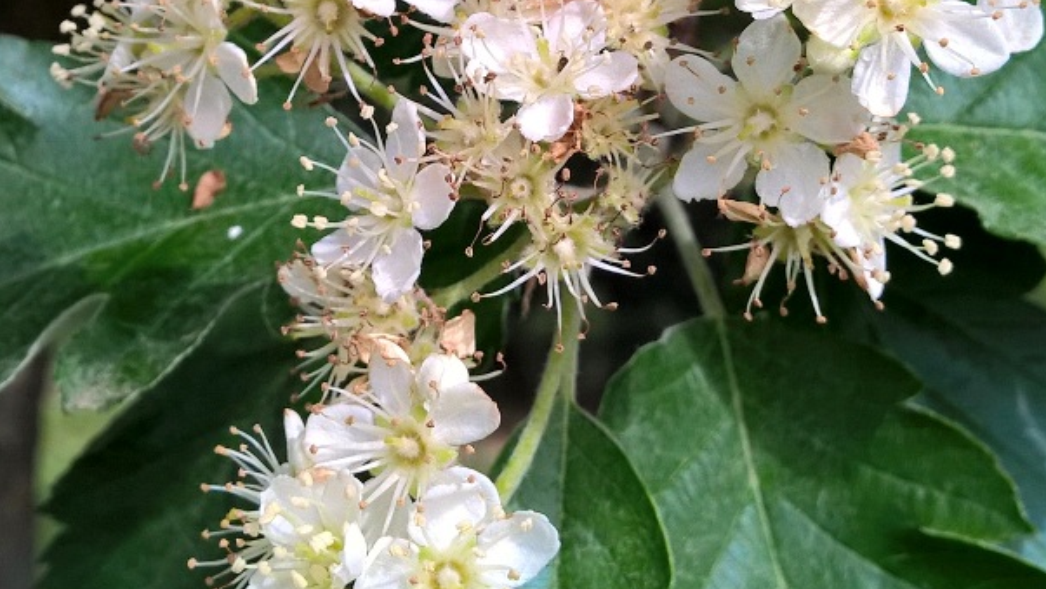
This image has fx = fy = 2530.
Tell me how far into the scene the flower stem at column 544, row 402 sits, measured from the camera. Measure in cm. about 16.1 centimetres
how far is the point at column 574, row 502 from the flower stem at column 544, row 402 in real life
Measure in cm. about 0.7 centimetres
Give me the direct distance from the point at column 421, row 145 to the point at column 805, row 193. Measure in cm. about 2.4 centimetres
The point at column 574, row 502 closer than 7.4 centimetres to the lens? no
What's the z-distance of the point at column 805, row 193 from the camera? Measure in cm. about 15.8 centimetres
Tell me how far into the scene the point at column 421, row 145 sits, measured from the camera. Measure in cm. about 15.5 centimetres
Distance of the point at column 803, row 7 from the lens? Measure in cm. about 15.3 centimetres
